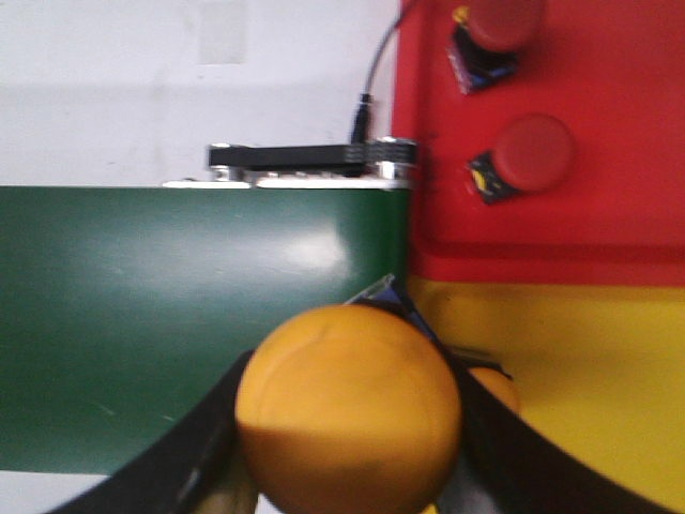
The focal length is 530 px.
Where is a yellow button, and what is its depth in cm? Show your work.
Position in the image: (348, 418)
Edges: (236, 409), (460, 409)
Size in pixels = 460 − 236 = 224 px
Real size ≈ 3.7 cm
Depth = focal length × real size ÷ size in pixels = 530 × 3.7 ÷ 224 = 8.8 cm
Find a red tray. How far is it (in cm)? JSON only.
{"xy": [610, 229], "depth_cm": 32.0}
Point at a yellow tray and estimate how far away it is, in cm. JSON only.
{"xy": [588, 376], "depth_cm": 32.3}
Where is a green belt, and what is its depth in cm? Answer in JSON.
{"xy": [162, 311], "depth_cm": 27.2}
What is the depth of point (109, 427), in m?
0.274
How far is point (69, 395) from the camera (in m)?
0.275
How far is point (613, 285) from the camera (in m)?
0.291
